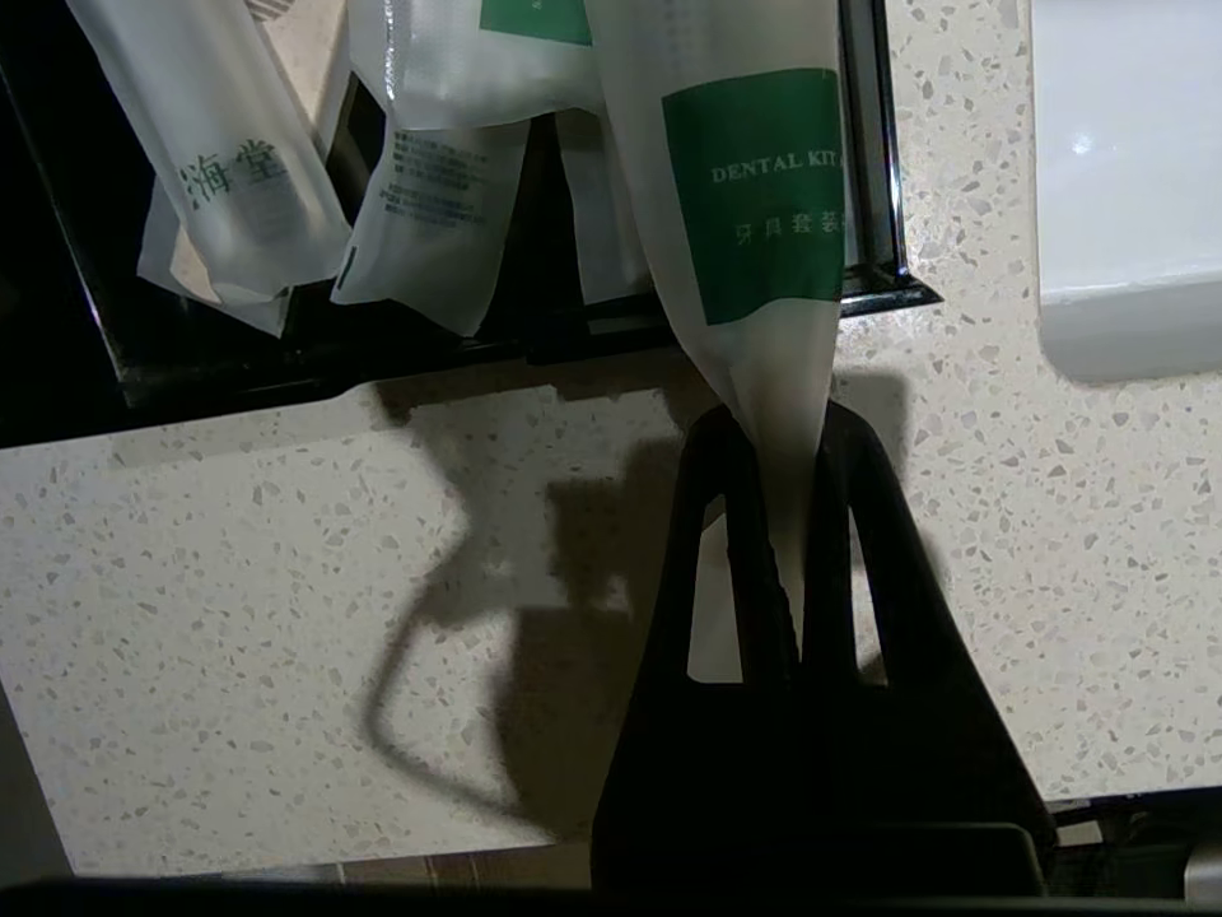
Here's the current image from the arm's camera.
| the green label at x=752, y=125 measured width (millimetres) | 21 |
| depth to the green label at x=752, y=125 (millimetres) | 101 |
